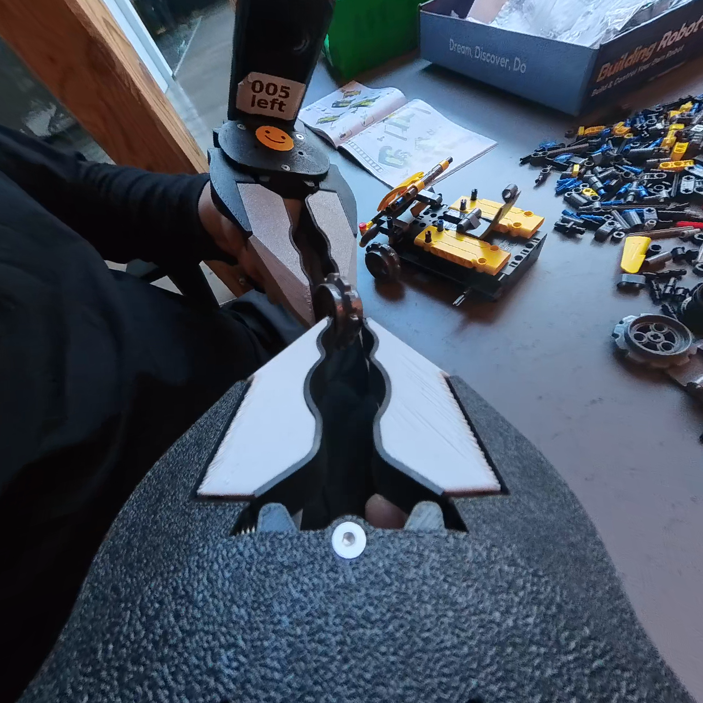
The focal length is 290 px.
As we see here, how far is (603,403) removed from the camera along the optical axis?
18.5 centimetres

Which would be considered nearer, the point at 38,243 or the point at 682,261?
the point at 682,261

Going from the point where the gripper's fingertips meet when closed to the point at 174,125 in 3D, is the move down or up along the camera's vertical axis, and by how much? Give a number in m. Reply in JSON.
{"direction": "up", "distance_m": 0.618}

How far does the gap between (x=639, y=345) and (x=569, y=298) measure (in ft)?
0.191

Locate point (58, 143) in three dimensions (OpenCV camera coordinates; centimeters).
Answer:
(-327.1, -232.0, 328.7)

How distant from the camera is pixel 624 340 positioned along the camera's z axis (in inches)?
7.49

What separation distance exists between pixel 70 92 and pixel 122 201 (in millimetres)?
714

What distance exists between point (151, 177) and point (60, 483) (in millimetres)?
285

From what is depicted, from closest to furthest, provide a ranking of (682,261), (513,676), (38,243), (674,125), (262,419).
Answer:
1. (513,676)
2. (262,419)
3. (682,261)
4. (38,243)
5. (674,125)

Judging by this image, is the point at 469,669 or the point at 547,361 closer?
the point at 469,669

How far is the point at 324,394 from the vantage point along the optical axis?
0.291 meters

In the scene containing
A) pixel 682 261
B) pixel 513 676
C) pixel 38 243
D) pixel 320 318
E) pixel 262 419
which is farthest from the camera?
pixel 38 243

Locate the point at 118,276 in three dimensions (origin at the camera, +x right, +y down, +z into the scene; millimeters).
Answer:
(-233, -75, 294)

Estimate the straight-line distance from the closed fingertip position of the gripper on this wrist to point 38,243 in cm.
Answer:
28.3

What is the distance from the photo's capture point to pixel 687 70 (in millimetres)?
315

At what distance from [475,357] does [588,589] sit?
7.27 inches

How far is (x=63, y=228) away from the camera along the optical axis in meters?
0.270

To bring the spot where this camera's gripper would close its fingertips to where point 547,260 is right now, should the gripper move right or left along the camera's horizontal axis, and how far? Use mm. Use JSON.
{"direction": "right", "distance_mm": 165}

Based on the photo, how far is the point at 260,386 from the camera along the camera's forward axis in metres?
0.093

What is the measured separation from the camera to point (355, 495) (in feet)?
0.827

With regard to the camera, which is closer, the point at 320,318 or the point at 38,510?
the point at 320,318

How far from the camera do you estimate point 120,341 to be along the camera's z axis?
0.240 m

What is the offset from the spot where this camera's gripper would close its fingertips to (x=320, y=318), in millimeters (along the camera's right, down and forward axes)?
(-16, -4, 6)

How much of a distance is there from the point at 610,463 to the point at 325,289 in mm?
189

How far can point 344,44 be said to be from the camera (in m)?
0.507

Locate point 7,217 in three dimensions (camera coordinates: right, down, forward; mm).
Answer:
(-270, -105, 231)

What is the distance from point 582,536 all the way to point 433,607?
0.112ft
